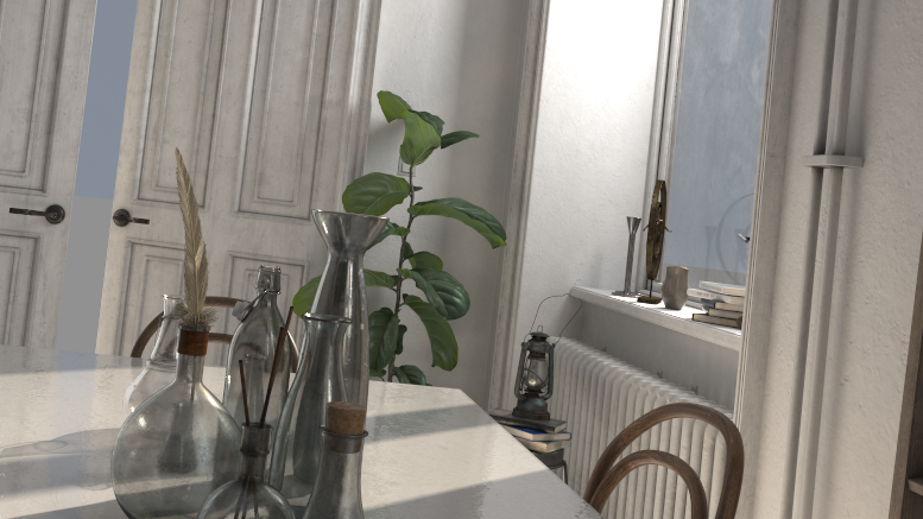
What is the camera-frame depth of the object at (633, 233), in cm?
394.6
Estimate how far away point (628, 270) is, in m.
3.778
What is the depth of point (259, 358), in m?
1.375
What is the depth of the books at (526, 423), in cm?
313.4
